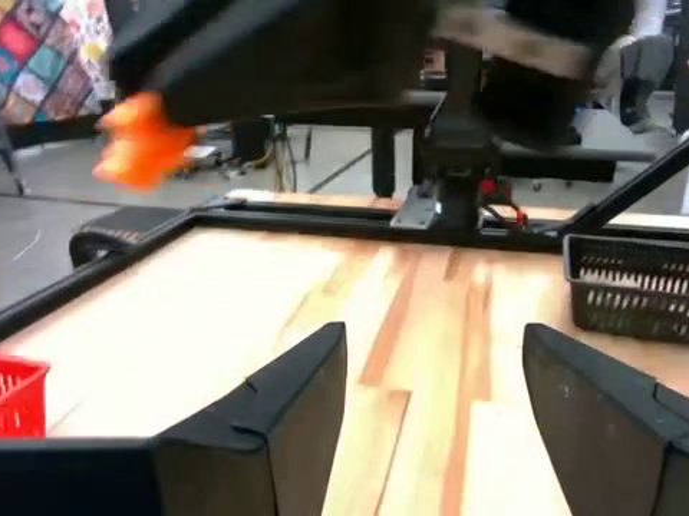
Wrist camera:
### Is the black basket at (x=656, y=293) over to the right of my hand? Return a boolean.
True

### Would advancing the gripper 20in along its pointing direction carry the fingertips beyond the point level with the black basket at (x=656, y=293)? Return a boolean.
True

